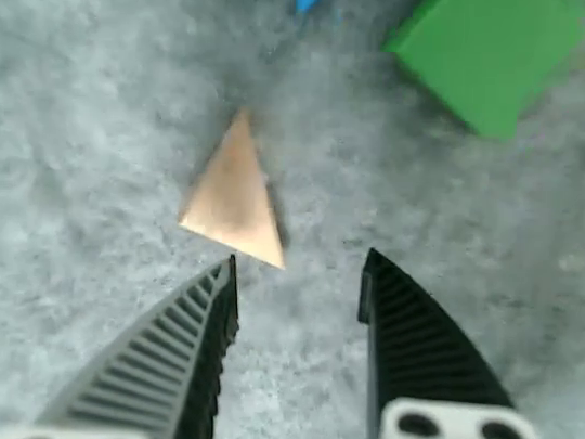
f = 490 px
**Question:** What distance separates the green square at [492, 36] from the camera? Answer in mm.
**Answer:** Roughly 107 millimeters.

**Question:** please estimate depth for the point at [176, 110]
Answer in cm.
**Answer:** Roughly 11.9 centimeters.

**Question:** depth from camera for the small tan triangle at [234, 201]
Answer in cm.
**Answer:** Roughly 13.3 centimeters.

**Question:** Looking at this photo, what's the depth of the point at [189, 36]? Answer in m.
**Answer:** Roughly 0.110 meters.

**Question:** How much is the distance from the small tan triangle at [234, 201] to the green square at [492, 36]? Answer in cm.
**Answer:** Roughly 7.3 centimeters.

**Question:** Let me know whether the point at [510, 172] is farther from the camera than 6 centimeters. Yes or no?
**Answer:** Yes.

